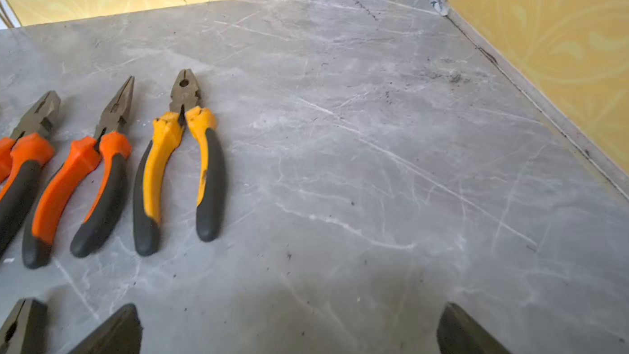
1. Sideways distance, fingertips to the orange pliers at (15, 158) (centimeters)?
From here, 20.3 cm left.
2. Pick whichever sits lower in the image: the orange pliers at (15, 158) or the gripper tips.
The gripper tips are lower in the image.
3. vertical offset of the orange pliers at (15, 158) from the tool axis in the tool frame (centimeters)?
The gripper should go 2.0 cm down.
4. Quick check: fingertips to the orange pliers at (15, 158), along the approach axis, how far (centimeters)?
13.6 cm more.
